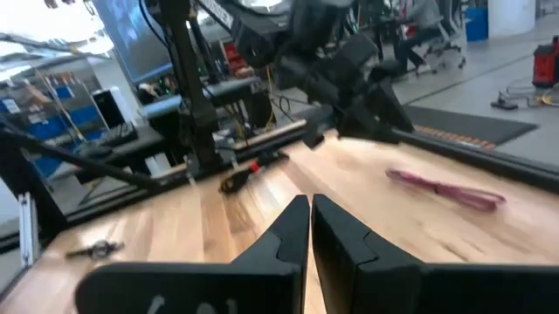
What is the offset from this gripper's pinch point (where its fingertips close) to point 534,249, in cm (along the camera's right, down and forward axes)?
(22.4, 6.8, 15.6)

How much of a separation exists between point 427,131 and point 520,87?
131.1 cm

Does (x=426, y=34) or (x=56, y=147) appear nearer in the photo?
(x=56, y=147)

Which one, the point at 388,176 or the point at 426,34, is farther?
the point at 426,34

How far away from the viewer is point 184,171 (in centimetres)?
74.4

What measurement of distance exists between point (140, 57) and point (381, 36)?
4856 millimetres

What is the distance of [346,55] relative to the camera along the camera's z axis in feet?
1.128

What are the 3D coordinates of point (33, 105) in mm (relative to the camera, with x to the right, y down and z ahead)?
(-4015, -837, 4527)

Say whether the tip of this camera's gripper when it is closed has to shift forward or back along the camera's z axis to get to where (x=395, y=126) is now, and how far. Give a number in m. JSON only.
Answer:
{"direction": "forward", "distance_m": 0.273}

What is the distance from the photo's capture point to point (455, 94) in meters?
3.464

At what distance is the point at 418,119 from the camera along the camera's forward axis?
3.088 m

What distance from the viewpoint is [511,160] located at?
0.374m

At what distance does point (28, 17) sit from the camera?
405.9 cm

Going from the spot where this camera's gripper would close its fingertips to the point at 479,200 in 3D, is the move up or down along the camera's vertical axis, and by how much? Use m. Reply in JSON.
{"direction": "down", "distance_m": 0.033}

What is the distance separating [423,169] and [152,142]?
2.943ft

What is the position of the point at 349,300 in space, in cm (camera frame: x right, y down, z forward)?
(1.5, 3.1, 6.2)

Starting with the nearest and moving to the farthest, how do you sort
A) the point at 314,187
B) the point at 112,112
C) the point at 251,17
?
the point at 251,17
the point at 314,187
the point at 112,112

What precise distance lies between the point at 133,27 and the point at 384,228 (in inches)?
46.60

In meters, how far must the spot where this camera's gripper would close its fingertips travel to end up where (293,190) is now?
0.401

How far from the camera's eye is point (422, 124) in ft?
9.603

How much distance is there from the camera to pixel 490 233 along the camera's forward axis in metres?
0.296

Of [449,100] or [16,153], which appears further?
[449,100]

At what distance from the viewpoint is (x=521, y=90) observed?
2.961 meters

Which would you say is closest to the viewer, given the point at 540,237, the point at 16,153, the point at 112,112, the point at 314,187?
the point at 540,237

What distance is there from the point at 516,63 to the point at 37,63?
7.139 m

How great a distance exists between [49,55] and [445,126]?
5.799 m

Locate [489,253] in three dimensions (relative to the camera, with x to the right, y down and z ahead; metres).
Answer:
(0.200, 0.093, 0.274)
